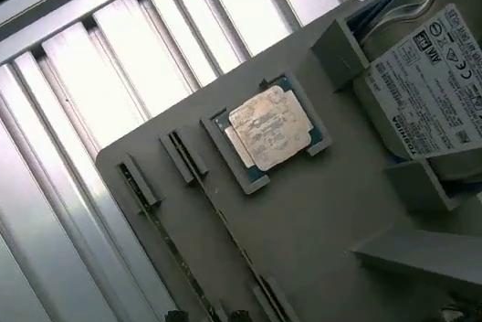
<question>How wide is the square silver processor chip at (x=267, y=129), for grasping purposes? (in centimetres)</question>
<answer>Probably around 4.4 centimetres.</answer>
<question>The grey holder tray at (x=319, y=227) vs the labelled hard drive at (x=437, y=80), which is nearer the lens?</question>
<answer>The labelled hard drive is nearer the lens.</answer>
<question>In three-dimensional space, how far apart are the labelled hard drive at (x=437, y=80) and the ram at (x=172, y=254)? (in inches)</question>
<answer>~6.8 inches</answer>
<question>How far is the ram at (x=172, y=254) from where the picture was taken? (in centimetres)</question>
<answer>Approximately 24.0 centimetres.</answer>
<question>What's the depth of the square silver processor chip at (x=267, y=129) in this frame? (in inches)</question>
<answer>8.8 inches.</answer>
